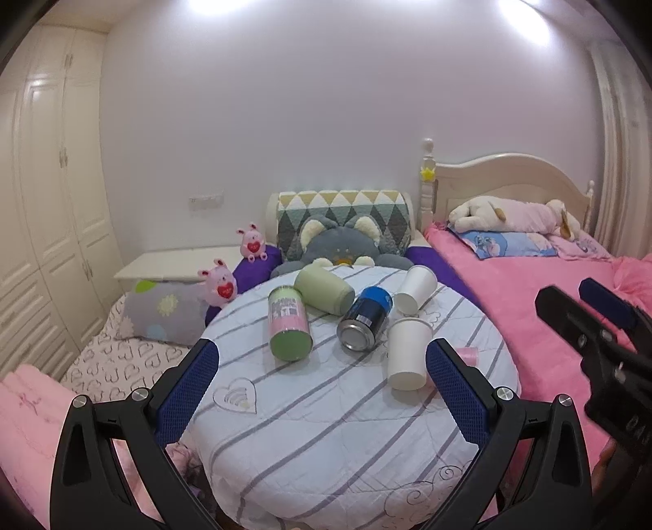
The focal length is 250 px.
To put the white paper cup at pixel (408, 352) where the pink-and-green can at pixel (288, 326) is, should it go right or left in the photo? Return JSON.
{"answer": "left"}
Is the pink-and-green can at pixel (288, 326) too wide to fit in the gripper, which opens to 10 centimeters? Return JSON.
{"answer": false}
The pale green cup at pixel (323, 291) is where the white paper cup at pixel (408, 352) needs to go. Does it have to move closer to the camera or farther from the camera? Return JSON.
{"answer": "farther"}
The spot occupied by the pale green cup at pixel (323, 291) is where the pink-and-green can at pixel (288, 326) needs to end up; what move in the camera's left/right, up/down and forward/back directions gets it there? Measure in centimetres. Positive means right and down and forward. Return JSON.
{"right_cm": 5.3, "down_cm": -4.3, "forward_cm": 11.1}
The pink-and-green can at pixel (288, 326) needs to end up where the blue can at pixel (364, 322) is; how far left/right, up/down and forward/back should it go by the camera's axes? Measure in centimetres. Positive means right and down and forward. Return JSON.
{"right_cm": 11.5, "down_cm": -0.4, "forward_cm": 1.2}
